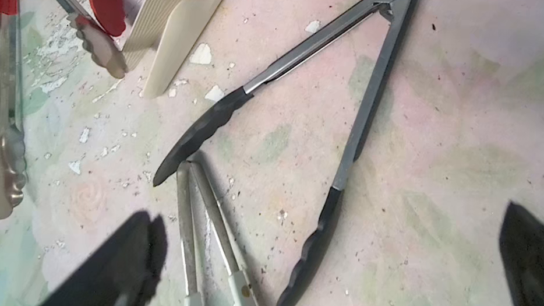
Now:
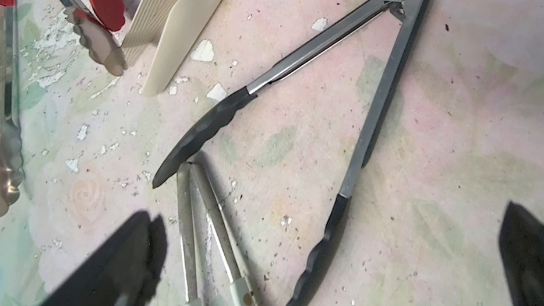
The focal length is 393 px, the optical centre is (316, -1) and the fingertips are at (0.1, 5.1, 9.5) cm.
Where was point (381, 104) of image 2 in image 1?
[371, 101]
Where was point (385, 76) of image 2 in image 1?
[375, 74]
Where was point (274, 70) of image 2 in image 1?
[269, 70]
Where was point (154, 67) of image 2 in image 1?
[154, 71]
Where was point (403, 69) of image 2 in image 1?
[393, 67]
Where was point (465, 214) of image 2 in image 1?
[452, 203]
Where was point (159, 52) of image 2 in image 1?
[158, 56]
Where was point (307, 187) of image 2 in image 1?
[302, 183]
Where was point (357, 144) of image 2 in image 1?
[349, 139]
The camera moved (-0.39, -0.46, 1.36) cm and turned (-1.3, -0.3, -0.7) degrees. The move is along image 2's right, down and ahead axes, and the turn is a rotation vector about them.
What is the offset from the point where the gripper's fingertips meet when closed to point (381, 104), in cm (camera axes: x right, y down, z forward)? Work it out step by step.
Same point in image 1: (371, 101)
Lens distortion: small, but non-square pixels can throw off triangulation
Depth by eye ~ 25.7 cm
Right of the camera ~ 4.2 cm
Down from the camera ~ 6.4 cm
From the fingertips = (right, down, depth) - fingertips = (4.2, 6.4, 25.7) - (0.1, 5.1, 9.5) = (4.1, 1.3, 16.2) cm
Between the fingers? no
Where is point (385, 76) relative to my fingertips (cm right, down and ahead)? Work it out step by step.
Same point in image 1: (375, 74)
Lens distortion: small
Corrected for the turn = (375, 74) rotated by (1.3, 0.3, 0.7) degrees = (376, 66)
Shift in y = 66 - 76 = -10 px
Pixels from centre = 66 - (-1) = 67 px
Depth = (focal length * move down - pixels from centre * move ahead) / shift = (393 * (-0.46) - 67 * 1.36) / (-10) = (-180.78 - 91.12) / (-10) = -271.9 / (-10) = 27.2 cm
Right of the camera ~ 4.7 cm
Down from the camera ~ 4.9 cm
From the fingertips = (right, down, depth) - fingertips = (4.7, 4.9, 27.2) - (0.1, 5.1, 9.5) = (4.6, -0.2, 17.7) cm
Between the fingers? no
